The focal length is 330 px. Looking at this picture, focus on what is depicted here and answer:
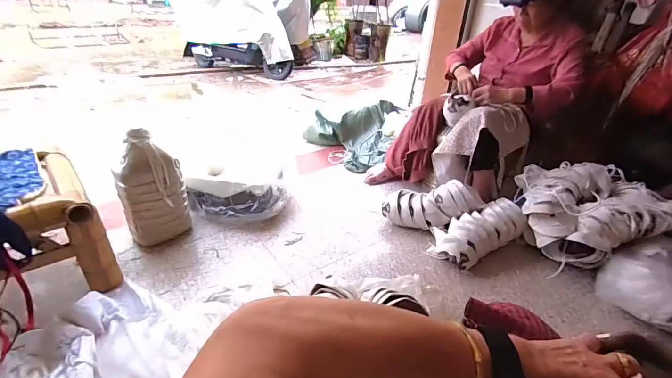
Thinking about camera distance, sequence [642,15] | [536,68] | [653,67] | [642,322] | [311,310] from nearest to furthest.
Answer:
[311,310], [642,322], [536,68], [653,67], [642,15]

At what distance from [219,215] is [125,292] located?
39.7cm

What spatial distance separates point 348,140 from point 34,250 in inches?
56.31

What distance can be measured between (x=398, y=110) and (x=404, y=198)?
829mm

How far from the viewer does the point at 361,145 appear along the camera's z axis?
187.9 cm

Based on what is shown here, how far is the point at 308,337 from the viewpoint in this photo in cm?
20.8

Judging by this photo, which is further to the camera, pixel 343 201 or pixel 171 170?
pixel 343 201

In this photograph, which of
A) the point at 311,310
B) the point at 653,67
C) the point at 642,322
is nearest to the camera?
the point at 311,310

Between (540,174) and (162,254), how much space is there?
54.46 inches

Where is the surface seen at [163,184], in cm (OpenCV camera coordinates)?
(-57.1, -1.3, 110.7)

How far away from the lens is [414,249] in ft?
4.015

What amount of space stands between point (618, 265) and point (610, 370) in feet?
3.211

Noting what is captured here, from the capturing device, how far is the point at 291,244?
4.030ft

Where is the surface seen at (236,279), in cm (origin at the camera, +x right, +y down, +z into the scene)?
(-31.4, 28.7, 105.9)

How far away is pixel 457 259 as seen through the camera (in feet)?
3.630

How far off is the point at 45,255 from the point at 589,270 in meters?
1.643

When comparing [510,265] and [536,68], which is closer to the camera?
[510,265]

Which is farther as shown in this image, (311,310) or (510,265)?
(510,265)

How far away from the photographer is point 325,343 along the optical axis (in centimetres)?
21.2

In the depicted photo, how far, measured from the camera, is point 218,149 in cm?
214.5

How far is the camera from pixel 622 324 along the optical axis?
0.978 metres

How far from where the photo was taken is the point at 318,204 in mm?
1444

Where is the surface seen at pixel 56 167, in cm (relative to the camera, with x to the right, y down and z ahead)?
(-85.6, -6.6, 102.7)
